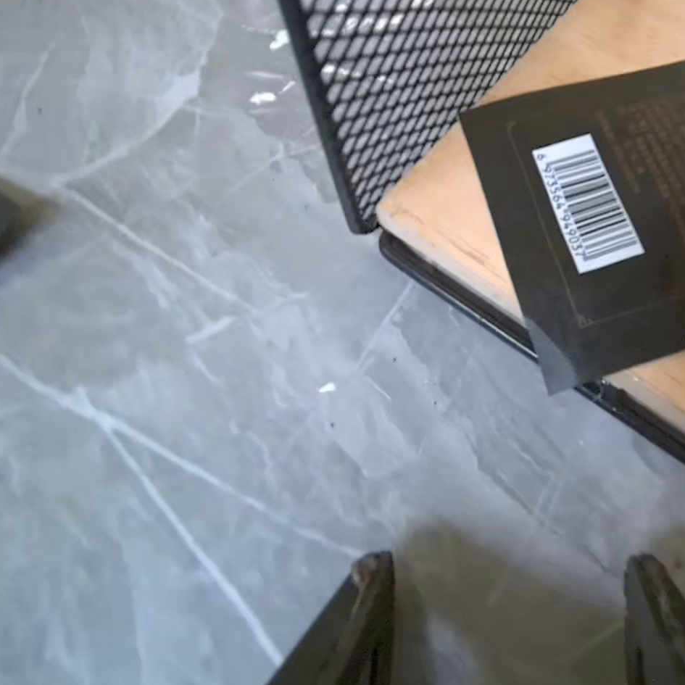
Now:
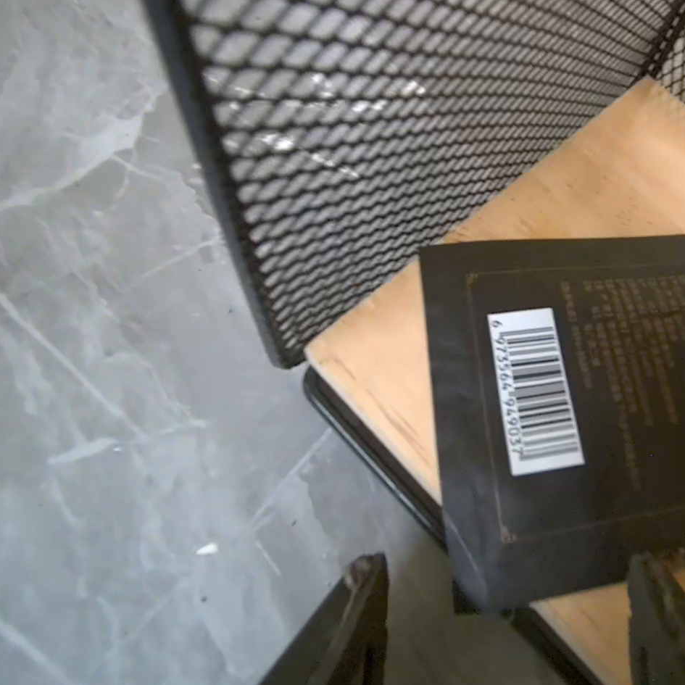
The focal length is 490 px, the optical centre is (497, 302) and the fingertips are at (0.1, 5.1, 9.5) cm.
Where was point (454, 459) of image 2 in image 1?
[523, 271]
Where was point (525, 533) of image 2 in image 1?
[600, 317]
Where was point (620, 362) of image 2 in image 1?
[664, 165]
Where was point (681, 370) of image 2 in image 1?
out of view
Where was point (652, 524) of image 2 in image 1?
out of view
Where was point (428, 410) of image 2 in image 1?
[492, 236]
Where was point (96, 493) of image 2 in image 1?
[228, 358]
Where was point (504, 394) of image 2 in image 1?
[560, 212]
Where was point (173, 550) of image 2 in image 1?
[299, 392]
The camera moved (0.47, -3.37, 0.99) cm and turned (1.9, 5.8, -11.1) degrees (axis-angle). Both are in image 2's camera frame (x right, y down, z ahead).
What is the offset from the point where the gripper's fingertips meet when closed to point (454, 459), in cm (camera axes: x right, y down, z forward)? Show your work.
Match in image 1: (523, 271)
Lens distortion: small
Without the rotation = (523, 271) rotated by (-1.9, -5.8, 11.1) degrees = (478, 288)
Shift in y = 288 − 459 = -171 px
Pixels from centre = 288 − 302 = -14 px
Depth = (focal length × move down − pixels from centre × move ahead) ÷ shift = (490 × (-3.37) − (-14) × 0.99) ÷ (-171) = (-1651.3 − (-13.86)) ÷ (-171) = -1637.44 ÷ (-171) = 9.6 cm
Right of the camera ≈ -0.9 cm
Down from the camera ≈ 2.9 cm
From the fingertips = (right, down, depth) − fingertips = (-0.9, 2.9, 9.6) − (0.1, 5.1, 9.5) = (-1.0, -2.2, 0.1) cm
Between the fingers? no
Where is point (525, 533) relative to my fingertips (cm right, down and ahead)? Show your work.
Match in image 1: (600, 317)
Lens distortion: small
Without the rotation = (600, 317) rotated by (-1.9, -5.8, 11.1) degrees = (543, 347)
Shift in y = 347 − 533 = -186 px
Pixels from centre = 347 − 302 = 45 px
Depth = (focal length × move down − pixels from centre × move ahead) ÷ shift = (490 × (-3.37) − 45 × 0.99) ÷ (-186) = (-1651.3 − 44.55) ÷ (-186) = -1695.85 ÷ (-186) = 9.1 cm
Right of the camera ≈ 0.5 cm
Down from the camera ≈ 4.0 cm
From the fingertips = (right, down, depth) − fingertips = (0.5, 4.0, 9.1) − (0.1, 5.1, 9.5) = (0.4, -1.1, -0.4) cm
Between the fingers? maybe
